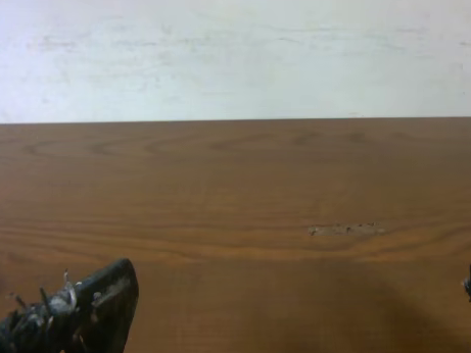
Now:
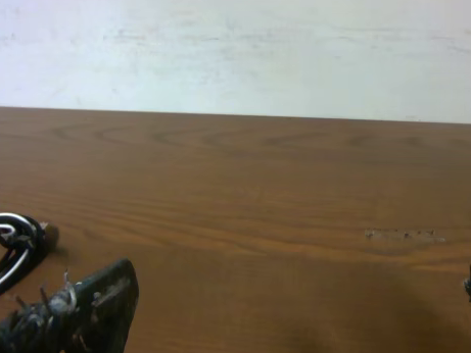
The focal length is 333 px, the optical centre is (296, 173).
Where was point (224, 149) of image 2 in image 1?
[167, 156]
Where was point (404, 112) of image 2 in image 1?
[347, 109]
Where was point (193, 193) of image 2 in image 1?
[133, 204]
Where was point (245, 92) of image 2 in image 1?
[188, 97]
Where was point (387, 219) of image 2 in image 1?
[330, 215]
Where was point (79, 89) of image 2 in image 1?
[3, 101]
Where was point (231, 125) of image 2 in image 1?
[175, 132]
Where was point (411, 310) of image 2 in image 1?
[352, 302]
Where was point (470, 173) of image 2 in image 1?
[409, 165]
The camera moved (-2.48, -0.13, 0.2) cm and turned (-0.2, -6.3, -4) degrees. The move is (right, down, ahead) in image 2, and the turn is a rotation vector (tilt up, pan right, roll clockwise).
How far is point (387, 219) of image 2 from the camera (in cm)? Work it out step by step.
Match in image 1: (330, 215)
Lens distortion: small
Without the rotation = (330, 215) rotated by (0.2, 6.3, 4) degrees = (364, 218)
Shift in x = 364 - 387 = -23 px
Pixels from centre = 364 - 296 = 68 px
Depth = (focal length × move right - pixels from centre × move ahead) / shift = (333 × (-2.48) - 68 × 0.2) / (-23) = (-825.84 - 13.6) / (-23) = -839.44 / (-23) = 36.5 cm
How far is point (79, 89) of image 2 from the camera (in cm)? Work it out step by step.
Match in image 1: (3, 101)
Lens distortion: small
Without the rotation = (3, 101) rotated by (0.2, 6.3, 4) degrees = (67, 88)
Shift in x = 67 - 79 = -12 px
Pixels from centre = 67 - 296 = -229 px
Depth = (focal length × move right - pixels from centre × move ahead) / shift = (333 × (-2.48) - (-229) × 0.2) / (-12) = (-825.84 - (-45.8)) / (-12) = -780.04 / (-12) = 65.0 cm
